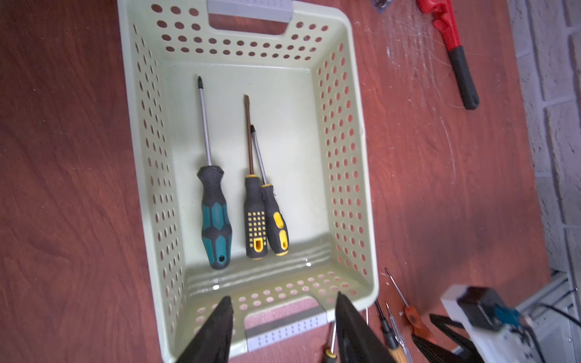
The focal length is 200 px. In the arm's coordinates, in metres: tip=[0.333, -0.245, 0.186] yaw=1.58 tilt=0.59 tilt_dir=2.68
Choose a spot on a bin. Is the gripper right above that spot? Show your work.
Bin: at (362, 125)
Spot straight below the gripper: (247, 239)
Offset right in the picture ≈ 0.114 m
Offset up in the picture ≈ 0.117 m
Picture right, in the arm's axes = (cos(yaw), sin(yaw)) = (cos(1.58), sin(1.58)) = (-0.009, 1.000)
Picture up, in the arm's axes = (-sin(yaw), cos(yaw)) = (-1.000, -0.009)
Move = offset right × picture right + offset up × picture up = 0.114 × (-0.009, 1.000) + 0.117 × (-1.000, -0.009) = (-0.118, 0.113) m
Target = tip + move = (0.333, -0.245) + (-0.118, 0.113) = (0.215, -0.132) m
Distance to move = √((-0.118)² + 0.113²) = 0.163 m
Lined up (within 0.02 m)? 0.163 ≥ 0.02, so no
